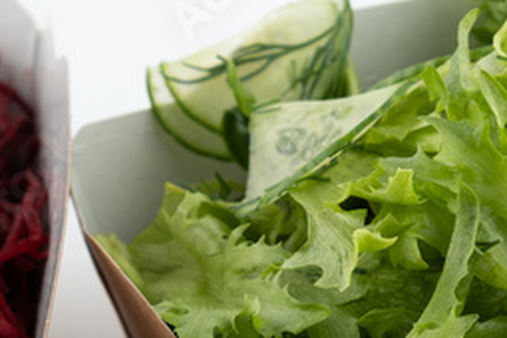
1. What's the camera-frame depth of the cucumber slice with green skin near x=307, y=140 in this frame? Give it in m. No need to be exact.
0.49 meters
